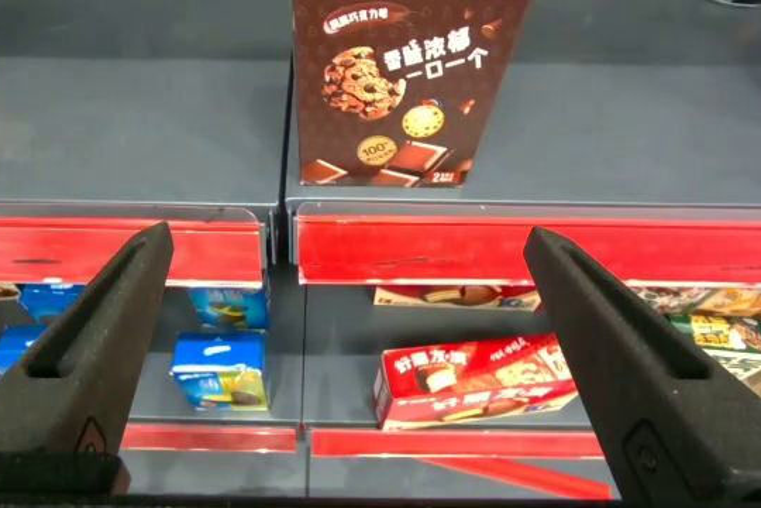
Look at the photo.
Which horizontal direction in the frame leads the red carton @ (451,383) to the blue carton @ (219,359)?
left

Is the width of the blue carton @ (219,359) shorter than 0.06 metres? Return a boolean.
false

